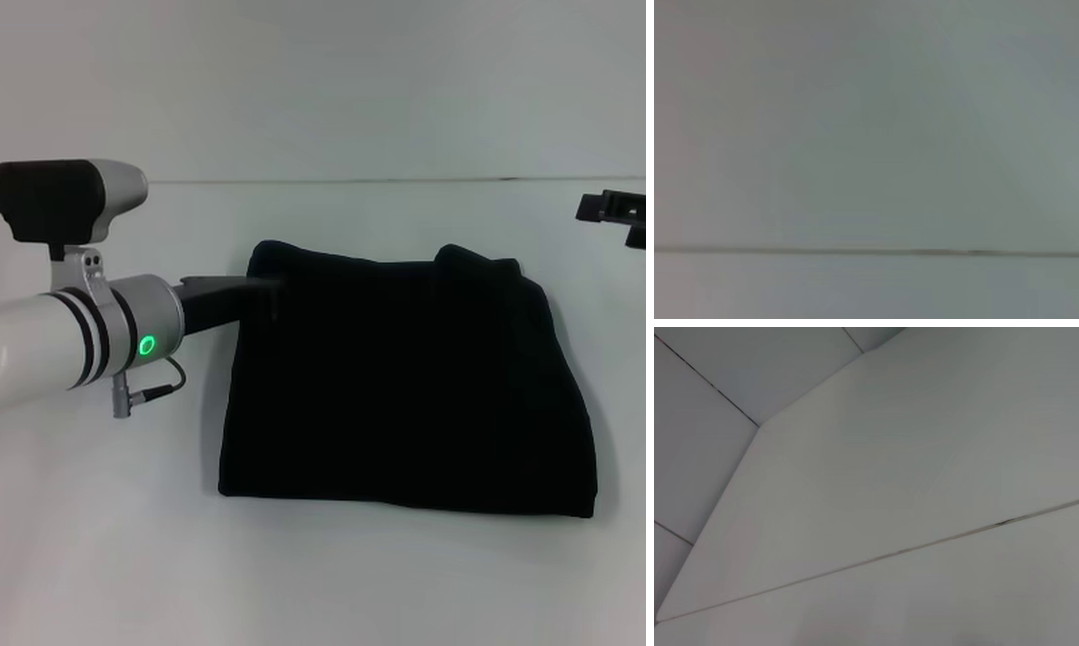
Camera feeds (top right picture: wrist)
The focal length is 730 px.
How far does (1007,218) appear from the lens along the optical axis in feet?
1.280

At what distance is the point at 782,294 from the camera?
27.8 cm

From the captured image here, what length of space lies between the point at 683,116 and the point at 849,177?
0.085 meters

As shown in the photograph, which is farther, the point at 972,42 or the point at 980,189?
the point at 972,42

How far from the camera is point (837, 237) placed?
321 mm

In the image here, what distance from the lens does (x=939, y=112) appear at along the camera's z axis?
1.574ft

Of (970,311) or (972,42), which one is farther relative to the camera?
(972,42)

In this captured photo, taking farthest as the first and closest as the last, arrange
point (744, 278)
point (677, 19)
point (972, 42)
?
point (972, 42), point (677, 19), point (744, 278)

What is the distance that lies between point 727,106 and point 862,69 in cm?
13.3

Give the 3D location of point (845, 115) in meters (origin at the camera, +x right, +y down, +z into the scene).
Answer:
(-0.012, -0.025, 0.427)

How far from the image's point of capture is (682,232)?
0.289 metres

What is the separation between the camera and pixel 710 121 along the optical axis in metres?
0.367

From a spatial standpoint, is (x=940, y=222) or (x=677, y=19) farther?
(x=677, y=19)

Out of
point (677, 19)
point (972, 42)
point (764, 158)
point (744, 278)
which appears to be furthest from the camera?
point (972, 42)

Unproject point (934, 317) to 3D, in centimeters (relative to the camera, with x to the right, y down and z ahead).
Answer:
(2.8, 6.5, 29.8)

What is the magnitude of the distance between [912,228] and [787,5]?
25.7cm

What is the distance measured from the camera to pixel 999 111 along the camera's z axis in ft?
1.706

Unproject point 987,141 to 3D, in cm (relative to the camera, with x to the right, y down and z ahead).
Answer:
(7.7, -1.1, 46.7)

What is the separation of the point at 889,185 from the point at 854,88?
0.107m

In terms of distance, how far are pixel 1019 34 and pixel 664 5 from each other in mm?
365

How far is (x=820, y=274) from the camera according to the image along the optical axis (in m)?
0.296

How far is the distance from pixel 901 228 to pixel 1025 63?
0.336 metres

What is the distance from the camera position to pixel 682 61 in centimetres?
41.2
